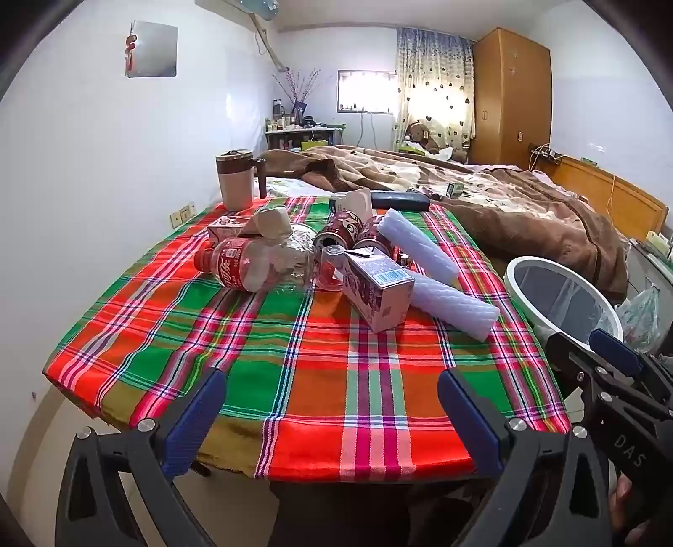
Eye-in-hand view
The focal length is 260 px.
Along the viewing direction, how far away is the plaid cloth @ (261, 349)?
approx. 21.3 cm
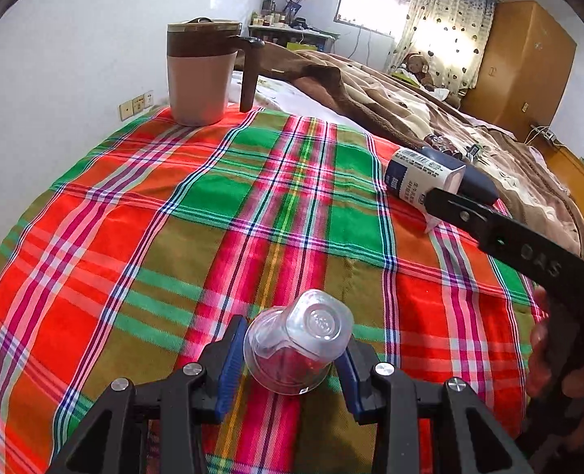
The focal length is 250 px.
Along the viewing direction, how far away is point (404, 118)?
approx. 68.1 cm
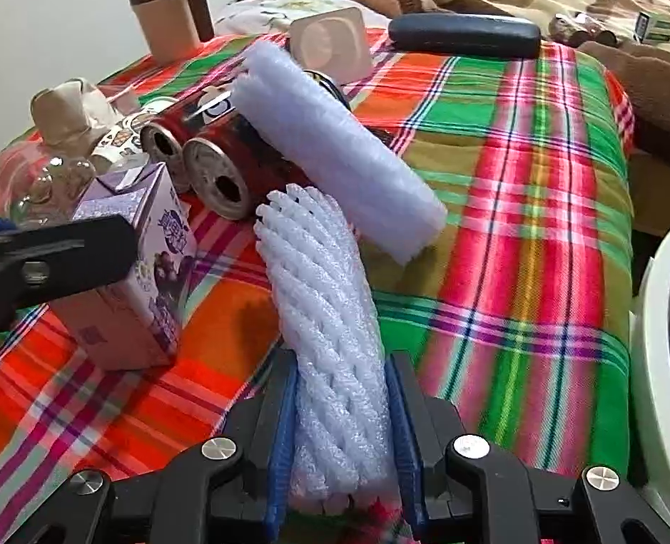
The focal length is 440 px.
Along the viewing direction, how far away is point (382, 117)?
approx. 27.5 cm
